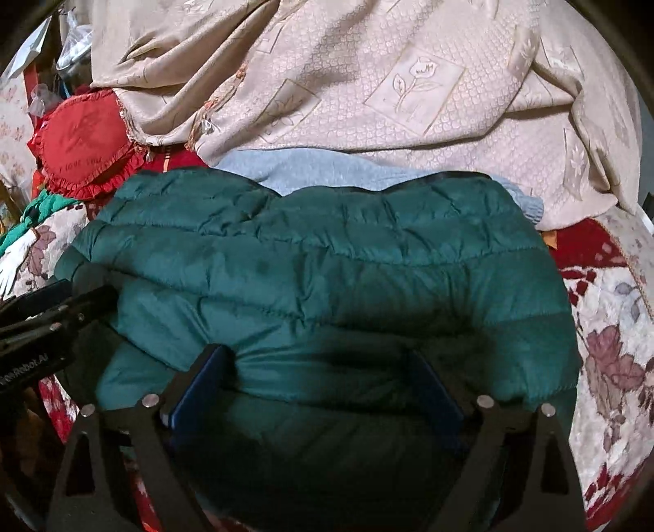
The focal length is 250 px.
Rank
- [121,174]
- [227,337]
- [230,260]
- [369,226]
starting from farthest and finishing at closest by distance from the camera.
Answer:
[121,174] → [369,226] → [230,260] → [227,337]

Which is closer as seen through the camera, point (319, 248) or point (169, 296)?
point (169, 296)

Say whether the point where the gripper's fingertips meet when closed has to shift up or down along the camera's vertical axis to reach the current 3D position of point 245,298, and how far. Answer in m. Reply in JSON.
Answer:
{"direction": "up", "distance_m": 0.027}

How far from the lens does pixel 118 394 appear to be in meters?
0.087

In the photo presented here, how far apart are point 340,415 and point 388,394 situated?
0.022 m

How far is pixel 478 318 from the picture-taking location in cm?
10.7

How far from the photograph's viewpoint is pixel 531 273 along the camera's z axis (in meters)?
0.109

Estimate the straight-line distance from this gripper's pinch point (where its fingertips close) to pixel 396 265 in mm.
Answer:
63

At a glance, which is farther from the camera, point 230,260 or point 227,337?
point 230,260

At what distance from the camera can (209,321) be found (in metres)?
0.107

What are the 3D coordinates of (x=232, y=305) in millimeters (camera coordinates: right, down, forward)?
(-39, 12, 112)

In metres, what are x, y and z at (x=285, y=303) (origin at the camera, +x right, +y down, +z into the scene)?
(-0.014, 0.011, 0.114)

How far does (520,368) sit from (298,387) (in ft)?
0.330

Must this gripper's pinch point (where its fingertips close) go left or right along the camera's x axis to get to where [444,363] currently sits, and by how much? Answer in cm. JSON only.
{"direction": "right", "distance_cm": 5.5}

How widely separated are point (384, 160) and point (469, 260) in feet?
0.953

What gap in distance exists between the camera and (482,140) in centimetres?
30.3

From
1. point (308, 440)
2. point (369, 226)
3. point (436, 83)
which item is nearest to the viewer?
point (308, 440)

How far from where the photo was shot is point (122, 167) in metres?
0.438

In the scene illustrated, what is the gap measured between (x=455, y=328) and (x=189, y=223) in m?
0.174

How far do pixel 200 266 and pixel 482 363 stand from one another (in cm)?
14.6

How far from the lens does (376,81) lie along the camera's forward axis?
1.071 feet

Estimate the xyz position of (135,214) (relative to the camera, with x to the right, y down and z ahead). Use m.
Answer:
(-0.163, -0.058, 0.177)

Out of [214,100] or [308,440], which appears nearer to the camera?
[308,440]

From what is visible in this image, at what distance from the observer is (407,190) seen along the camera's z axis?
7.60 inches

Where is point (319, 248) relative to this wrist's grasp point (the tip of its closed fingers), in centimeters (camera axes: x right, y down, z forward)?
(0.1, -5.4, 1.1)

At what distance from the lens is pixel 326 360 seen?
0.100 metres

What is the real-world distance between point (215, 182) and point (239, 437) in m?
0.199
